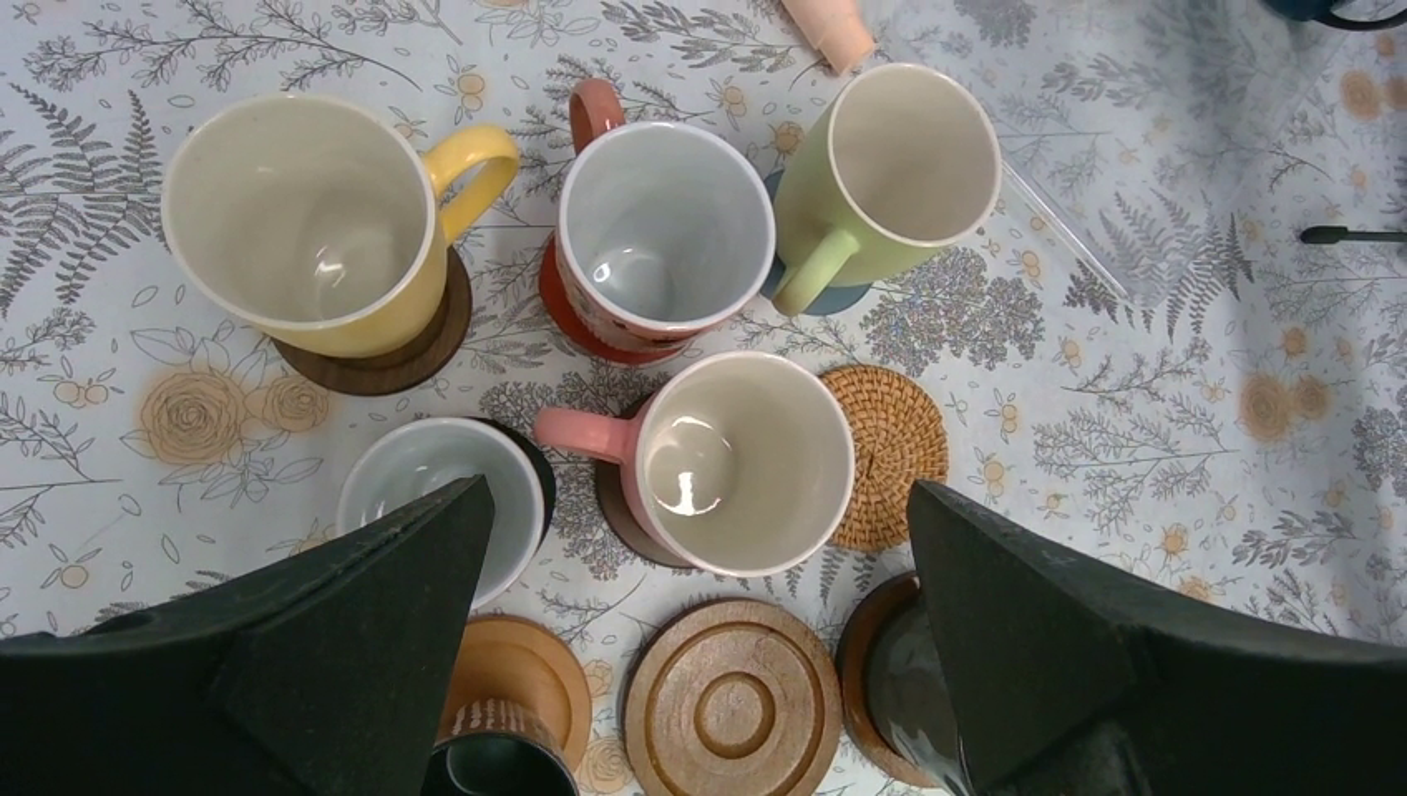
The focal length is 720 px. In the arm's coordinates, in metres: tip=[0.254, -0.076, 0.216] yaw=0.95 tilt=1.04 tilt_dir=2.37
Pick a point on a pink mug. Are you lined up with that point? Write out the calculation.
Pink mug: at (730, 451)
Spot straight below the gripper: (593, 506)
Gap right in the picture ≈ 0.066 m
Gap up in the picture ≈ 0.028 m
Picture right, in the arm's axes = (cos(yaw), sin(yaw)) = (cos(0.95), sin(0.95)) = (0.582, 0.813)
Picture up, in the arm's axes = (-sin(yaw), cos(yaw)) = (-0.813, 0.582)
Move = gap right × picture right + gap up × picture up = 0.066 × (0.582, 0.813) + 0.028 × (-0.813, 0.582) = (0.016, 0.070) m
Target = tip + move = (0.254, -0.076) + (0.016, 0.070) = (0.270, -0.006) m
Length of the move = √(0.016² + 0.070²) = 0.072 m
Lined up (within 0.02 m)? 0.072 ≥ 0.02, so no
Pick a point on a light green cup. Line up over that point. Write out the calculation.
Light green cup: at (891, 181)
Spot straight below the gripper: (593, 506)
Gap right in the picture ≈ 0.142 m
Gap up in the picture ≈ 0.167 m
Picture right, in the arm's axes = (cos(yaw), sin(yaw)) = (cos(0.95), sin(0.95)) = (0.582, 0.813)
Picture up, in the arm's axes = (-sin(yaw), cos(yaw)) = (-0.813, 0.582)
Move = gap right × picture right + gap up × picture up = 0.142 × (0.582, 0.813) + 0.167 × (-0.813, 0.582) = (-0.053, 0.213) m
Target = tip + move = (0.254, -0.076) + (-0.053, 0.213) = (0.201, 0.137) m
Length of the move = √((-0.053)² + 0.213²) = 0.219 m
Lined up already (within 0.02 m)? 0.219 ≥ 0.02, so no
